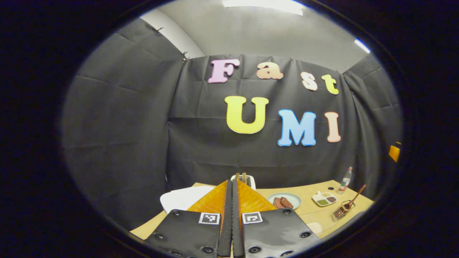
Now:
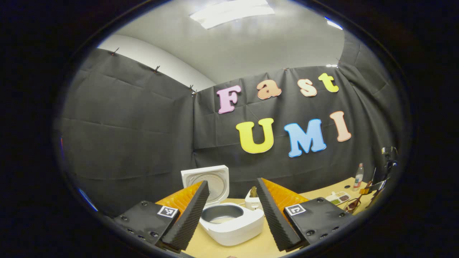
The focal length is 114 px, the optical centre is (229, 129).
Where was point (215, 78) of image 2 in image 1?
[210, 53]
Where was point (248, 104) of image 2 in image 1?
[244, 79]
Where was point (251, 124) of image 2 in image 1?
[243, 99]
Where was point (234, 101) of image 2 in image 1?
[229, 73]
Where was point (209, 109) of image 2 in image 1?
[198, 76]
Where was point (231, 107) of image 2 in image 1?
[224, 78]
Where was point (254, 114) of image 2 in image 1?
[248, 90]
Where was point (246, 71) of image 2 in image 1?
[244, 54]
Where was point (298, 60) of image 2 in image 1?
[301, 59]
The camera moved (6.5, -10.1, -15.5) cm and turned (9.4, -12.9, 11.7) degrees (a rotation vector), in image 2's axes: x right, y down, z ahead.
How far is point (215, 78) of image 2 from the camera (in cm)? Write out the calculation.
Same point in image 1: (210, 53)
Lens distortion: too large to triangulate
Depth by eye ~ 313.6 cm
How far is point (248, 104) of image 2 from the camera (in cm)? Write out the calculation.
Same point in image 1: (244, 79)
Lens distortion: too large to triangulate
Depth by eye ~ 111.7 cm
